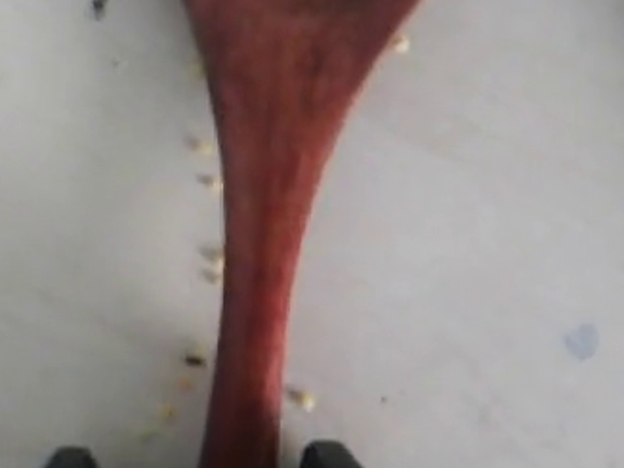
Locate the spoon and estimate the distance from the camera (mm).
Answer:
[271,228], 108 mm

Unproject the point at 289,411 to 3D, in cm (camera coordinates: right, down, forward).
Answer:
(-0.3, 2.3, 11.9)

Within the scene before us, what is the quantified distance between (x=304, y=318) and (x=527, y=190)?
0.102 feet

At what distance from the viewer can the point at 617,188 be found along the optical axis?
118 millimetres

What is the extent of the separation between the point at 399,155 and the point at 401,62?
0.44 inches

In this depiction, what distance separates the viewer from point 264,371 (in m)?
0.109

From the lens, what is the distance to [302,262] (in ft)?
0.388

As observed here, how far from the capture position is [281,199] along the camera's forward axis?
0.354ft

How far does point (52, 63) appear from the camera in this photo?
0.116 metres

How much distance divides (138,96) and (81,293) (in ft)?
0.085

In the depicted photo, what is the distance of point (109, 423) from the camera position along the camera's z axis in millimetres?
119

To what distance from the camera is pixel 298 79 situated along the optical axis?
106mm

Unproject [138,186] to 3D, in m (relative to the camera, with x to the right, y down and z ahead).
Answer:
(-0.022, -0.006, 0.117)

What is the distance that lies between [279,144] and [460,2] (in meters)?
0.029

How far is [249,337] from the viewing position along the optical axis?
10.8cm
